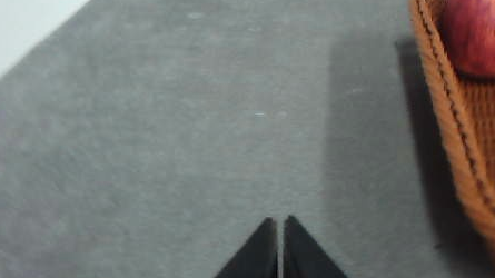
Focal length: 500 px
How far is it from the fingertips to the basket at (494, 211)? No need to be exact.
about 12 centimetres
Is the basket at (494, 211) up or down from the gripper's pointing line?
down
